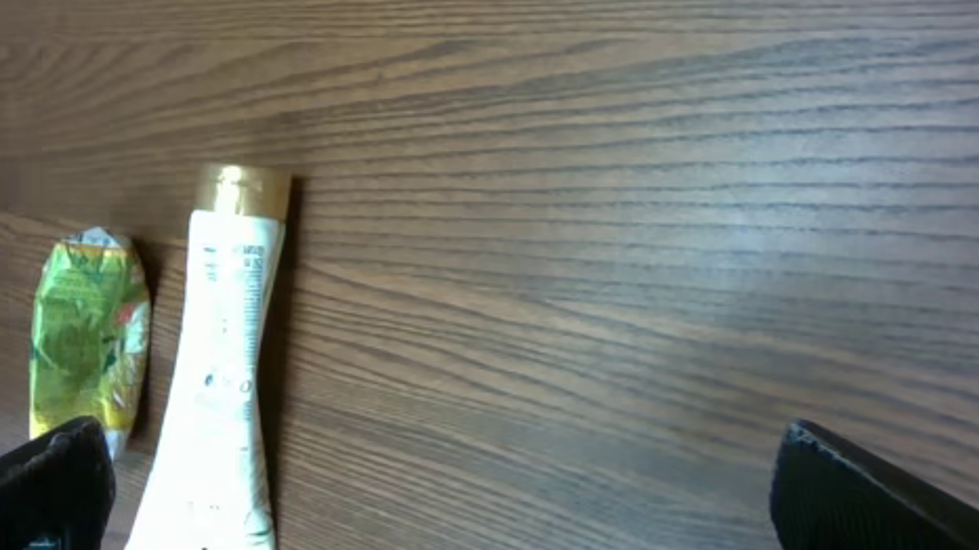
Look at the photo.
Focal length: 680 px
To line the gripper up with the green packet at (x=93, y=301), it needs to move 19.3 centimetres left.
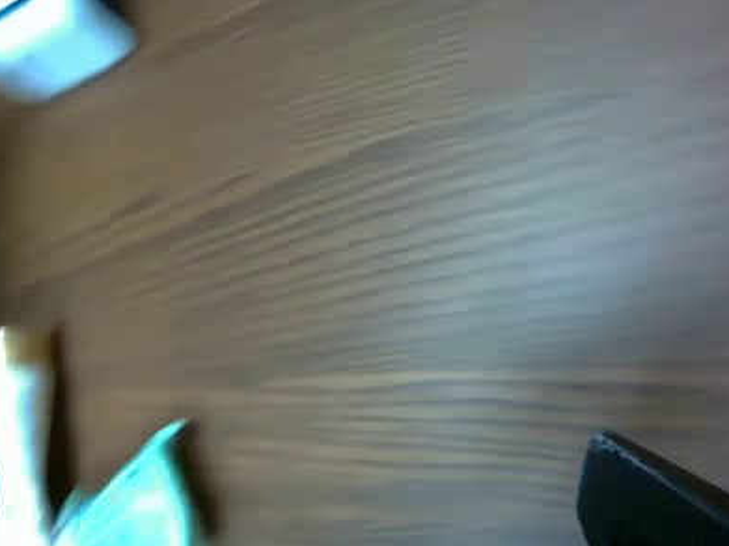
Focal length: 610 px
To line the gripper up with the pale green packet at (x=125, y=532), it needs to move 8.9 centimetres left.
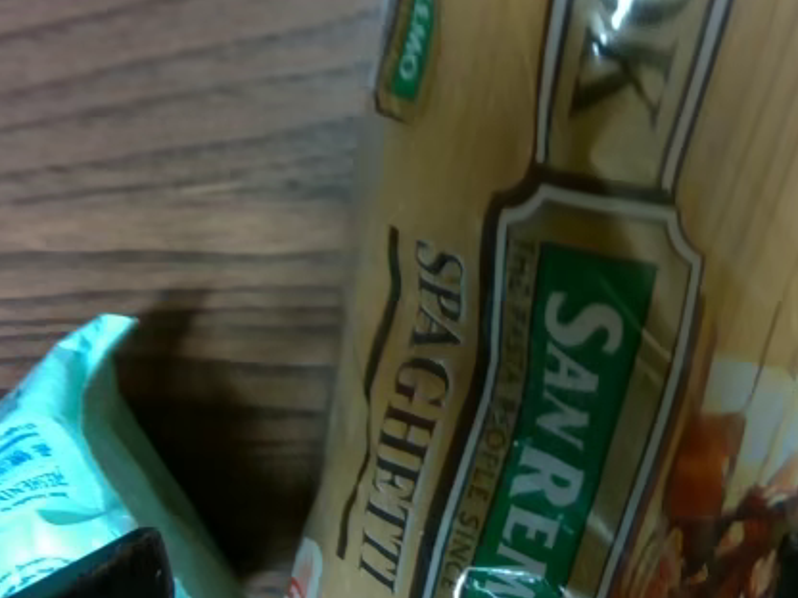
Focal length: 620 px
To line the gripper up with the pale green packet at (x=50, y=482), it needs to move 6.9 centimetres left.
